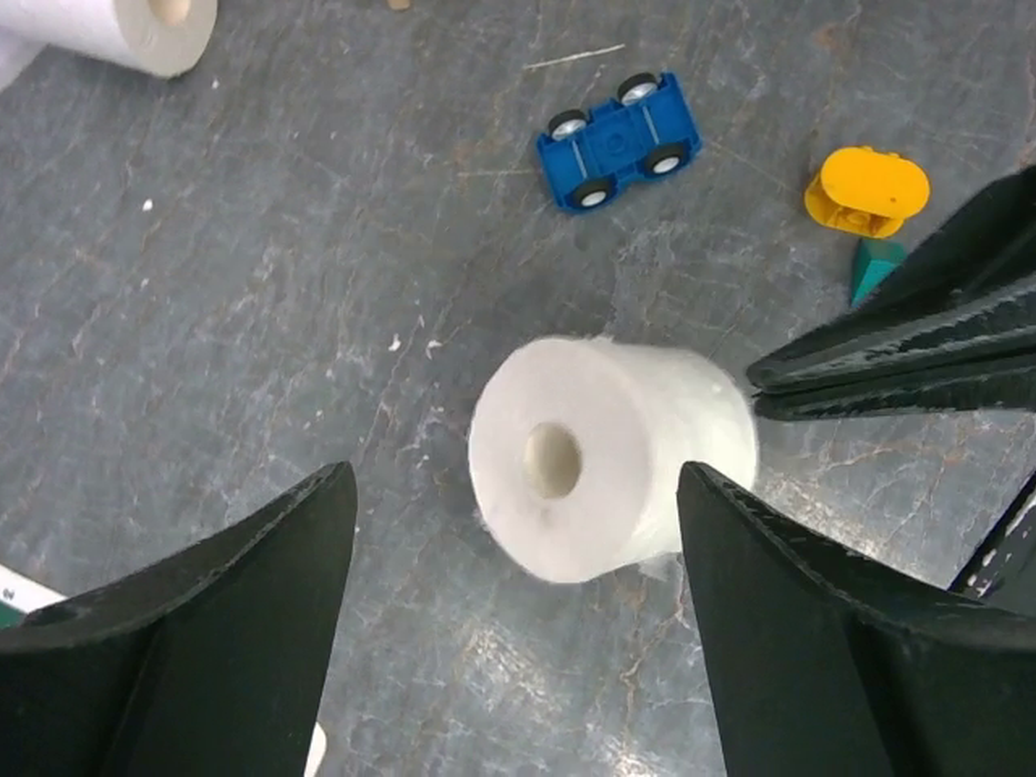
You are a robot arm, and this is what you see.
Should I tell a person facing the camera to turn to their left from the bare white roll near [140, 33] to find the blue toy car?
Yes.
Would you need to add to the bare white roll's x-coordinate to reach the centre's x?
Yes.
